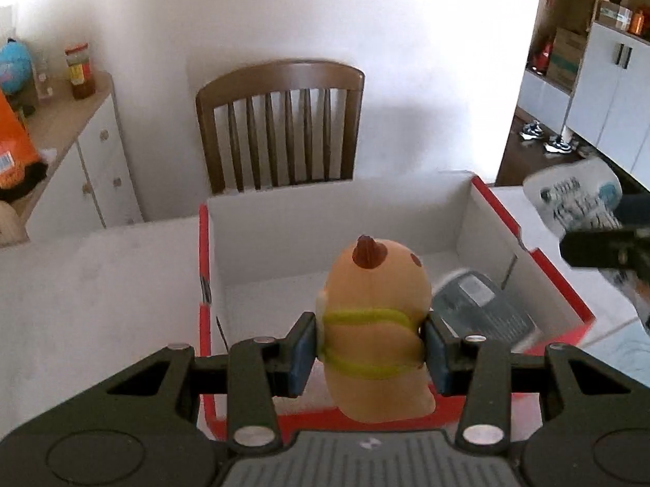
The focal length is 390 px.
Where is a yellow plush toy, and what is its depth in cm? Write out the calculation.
Location: (374, 300)
Edge pixels: (319, 331), (419, 327)
Size in pixels = sqrt((419 - 319)^2 + (331 - 327)^2) = 100 px
Physical size ≈ 3.6 cm
Distance from the camera = focal length * physical size / size in pixels = 390 * 3.6 / 100 = 14.0 cm
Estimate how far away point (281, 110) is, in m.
1.01
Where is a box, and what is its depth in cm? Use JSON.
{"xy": [568, 46], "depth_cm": 222.3}
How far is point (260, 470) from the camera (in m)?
0.05
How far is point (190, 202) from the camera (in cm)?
112.9
